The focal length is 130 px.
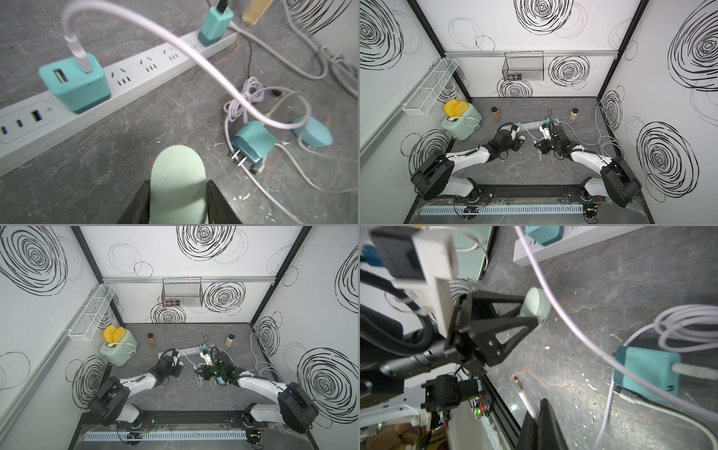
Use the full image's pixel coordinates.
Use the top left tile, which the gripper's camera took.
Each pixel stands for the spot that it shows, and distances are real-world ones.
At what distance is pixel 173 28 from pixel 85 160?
269 mm

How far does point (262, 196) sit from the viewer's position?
0.585ft

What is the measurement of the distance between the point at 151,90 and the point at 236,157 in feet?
0.525

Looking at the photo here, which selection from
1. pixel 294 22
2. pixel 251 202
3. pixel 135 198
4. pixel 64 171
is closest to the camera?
pixel 135 198

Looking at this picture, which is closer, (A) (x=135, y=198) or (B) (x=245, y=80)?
(A) (x=135, y=198)

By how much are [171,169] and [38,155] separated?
0.157 m

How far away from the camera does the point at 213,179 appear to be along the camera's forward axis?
171mm

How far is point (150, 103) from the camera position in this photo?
190 millimetres

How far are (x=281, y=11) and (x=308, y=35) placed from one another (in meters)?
0.115

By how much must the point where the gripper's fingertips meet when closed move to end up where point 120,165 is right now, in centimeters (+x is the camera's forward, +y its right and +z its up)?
(5.5, -7.0, -0.8)

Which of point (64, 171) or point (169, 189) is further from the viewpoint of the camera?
point (64, 171)

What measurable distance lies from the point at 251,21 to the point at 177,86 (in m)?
0.301

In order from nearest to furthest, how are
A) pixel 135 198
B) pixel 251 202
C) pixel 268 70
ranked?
pixel 135 198
pixel 251 202
pixel 268 70

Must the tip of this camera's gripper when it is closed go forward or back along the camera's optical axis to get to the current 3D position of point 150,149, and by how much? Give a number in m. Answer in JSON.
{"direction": "forward", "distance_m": 0.070}

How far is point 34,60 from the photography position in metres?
0.174

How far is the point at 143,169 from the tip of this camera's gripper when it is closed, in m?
0.075

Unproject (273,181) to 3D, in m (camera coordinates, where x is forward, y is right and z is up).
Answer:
(0.191, 0.147, -0.097)

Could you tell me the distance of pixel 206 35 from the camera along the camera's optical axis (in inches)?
8.14

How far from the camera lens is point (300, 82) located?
0.304 m

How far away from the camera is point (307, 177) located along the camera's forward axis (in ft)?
0.681

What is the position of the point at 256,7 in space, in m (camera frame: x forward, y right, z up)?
(0.312, 0.196, 0.247)

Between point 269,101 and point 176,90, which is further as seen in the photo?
point 269,101

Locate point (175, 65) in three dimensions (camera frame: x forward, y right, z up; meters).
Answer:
(0.190, -0.004, 0.068)

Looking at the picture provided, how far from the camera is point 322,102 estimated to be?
0.970 feet

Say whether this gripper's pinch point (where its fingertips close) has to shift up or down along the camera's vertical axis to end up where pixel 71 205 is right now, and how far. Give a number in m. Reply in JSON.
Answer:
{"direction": "down", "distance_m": 0.038}

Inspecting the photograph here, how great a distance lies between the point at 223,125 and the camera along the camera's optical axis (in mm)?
207

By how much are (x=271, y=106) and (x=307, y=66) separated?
0.214 metres
